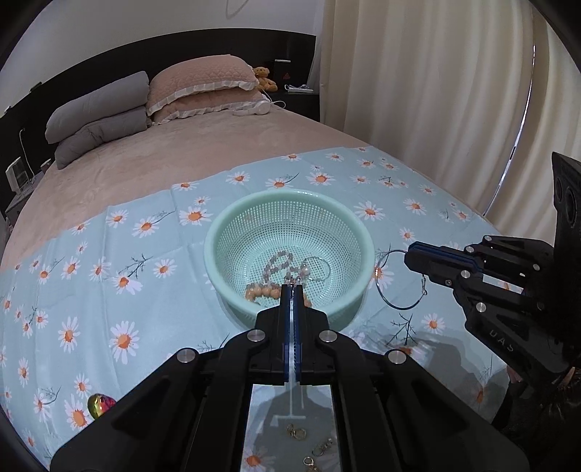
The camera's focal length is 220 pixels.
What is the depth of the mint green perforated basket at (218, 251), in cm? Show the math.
Real size ≈ 19.8 cm
Edges: (204, 256), (375, 260)
Apparent size = √((375 − 204)² + (260 − 256)²) = 171 px
Distance = focal length × real size / apparent size = 220 × 19.8 / 171 = 25.5 cm
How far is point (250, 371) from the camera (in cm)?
6.5
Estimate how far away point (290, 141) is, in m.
0.70
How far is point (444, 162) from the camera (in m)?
0.91
